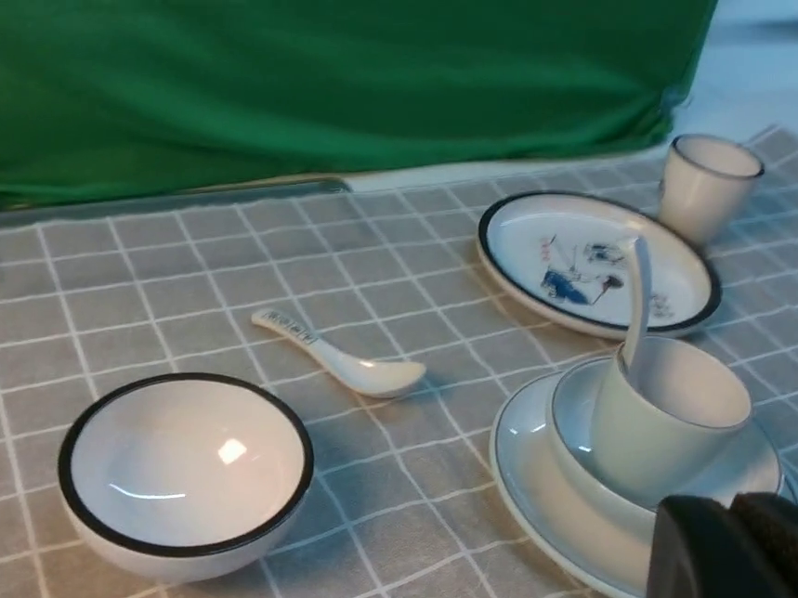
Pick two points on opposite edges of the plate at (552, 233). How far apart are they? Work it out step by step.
Real span: about 18.8 cm
Edges: (478, 227), (717, 307)
Apparent span = sqrt((717 - 478)^2 + (307 - 227)^2) = 252 px
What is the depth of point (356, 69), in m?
0.68
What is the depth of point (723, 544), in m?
0.10
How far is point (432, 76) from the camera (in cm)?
71.7
